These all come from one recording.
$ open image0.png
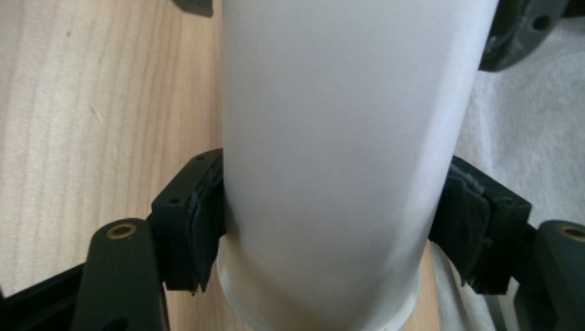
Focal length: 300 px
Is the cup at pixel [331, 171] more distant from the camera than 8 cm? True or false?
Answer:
false
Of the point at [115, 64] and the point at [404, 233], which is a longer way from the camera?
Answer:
point at [115, 64]
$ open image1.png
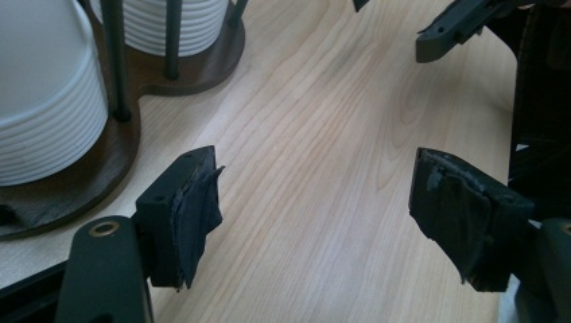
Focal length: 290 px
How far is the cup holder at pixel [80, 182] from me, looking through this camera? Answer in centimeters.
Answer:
13.1
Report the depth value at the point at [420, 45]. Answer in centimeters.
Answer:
14.9
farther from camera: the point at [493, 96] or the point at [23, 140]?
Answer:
point at [493, 96]
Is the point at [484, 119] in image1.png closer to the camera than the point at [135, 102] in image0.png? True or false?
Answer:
false
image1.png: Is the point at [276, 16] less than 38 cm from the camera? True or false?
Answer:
true
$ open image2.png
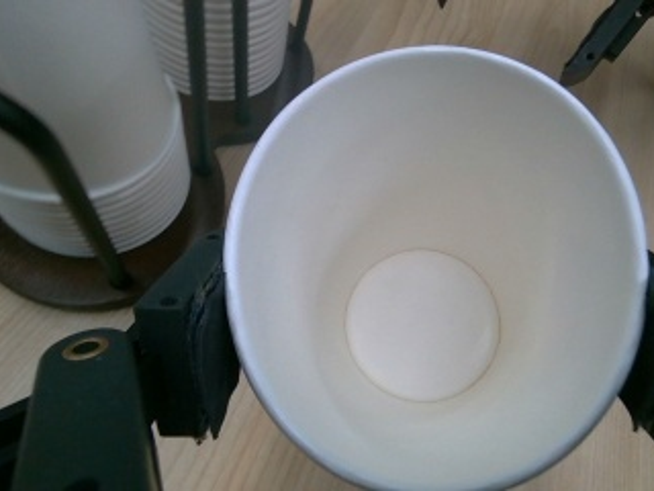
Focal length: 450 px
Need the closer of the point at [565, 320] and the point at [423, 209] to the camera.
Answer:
point at [565, 320]
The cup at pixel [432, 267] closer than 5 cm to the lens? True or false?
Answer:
false
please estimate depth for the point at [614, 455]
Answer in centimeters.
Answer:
21.0
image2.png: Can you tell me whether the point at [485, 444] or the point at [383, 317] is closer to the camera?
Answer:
point at [485, 444]
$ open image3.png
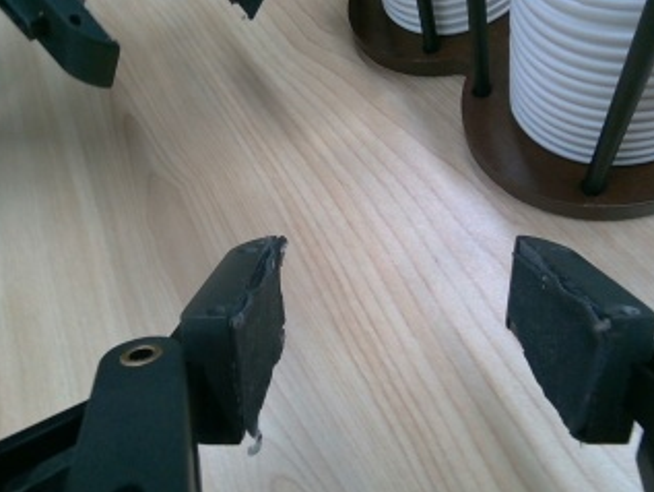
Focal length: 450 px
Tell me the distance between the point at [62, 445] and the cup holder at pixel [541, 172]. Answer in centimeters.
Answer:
16.5
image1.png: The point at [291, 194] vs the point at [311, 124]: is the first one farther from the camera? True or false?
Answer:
false
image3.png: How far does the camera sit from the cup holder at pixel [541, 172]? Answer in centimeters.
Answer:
16.5
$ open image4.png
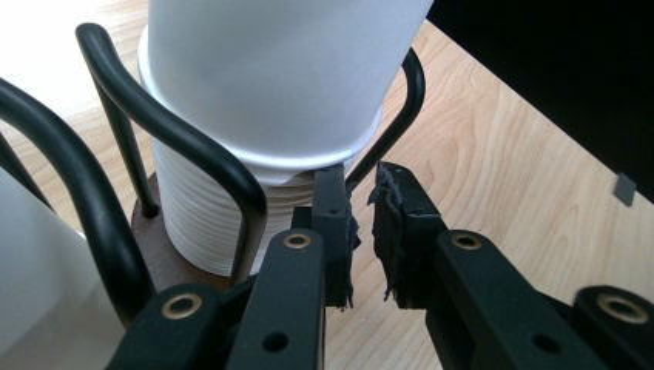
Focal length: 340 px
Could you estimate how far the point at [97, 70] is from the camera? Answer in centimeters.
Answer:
7.3
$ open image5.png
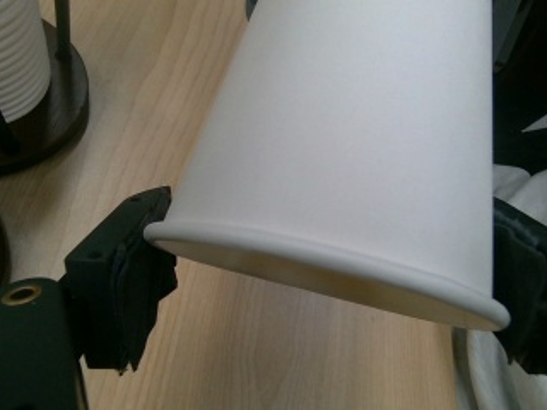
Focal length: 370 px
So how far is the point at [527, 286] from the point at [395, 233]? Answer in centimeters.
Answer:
3.2
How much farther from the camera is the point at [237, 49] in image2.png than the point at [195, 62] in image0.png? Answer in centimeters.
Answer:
2.8
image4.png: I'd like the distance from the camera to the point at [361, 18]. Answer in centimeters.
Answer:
6.6
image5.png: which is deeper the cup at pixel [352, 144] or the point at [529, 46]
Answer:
point at [529, 46]
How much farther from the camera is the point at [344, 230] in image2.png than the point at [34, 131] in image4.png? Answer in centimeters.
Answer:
4.2
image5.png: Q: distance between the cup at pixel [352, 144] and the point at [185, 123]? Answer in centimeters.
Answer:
19.6
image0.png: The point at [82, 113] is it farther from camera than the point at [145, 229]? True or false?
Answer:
true
